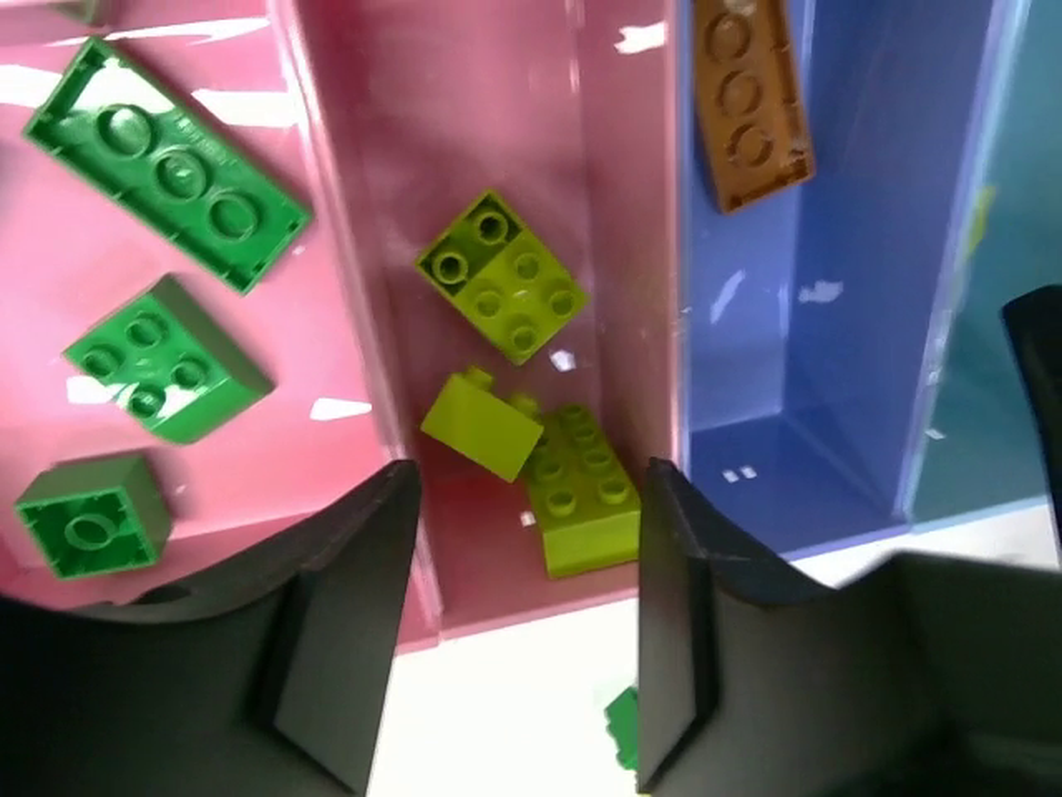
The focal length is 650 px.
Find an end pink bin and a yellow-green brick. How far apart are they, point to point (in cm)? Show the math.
End pink bin: at (392, 108), depth: about 18.5 cm
Yellow-green brick: at (581, 490), depth: about 19.9 cm
Offset in the image plane: about 12.4 cm
Depth offset = 19.9 - 18.5 = 1.4 cm
Straight-line distance = sqrt(offset in the image plane^2 + depth offset^2) = sqrt(12.4^2 + 1.4^2) = 12.5 cm
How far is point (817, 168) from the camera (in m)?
0.209
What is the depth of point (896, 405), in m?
0.193
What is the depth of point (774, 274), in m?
0.233
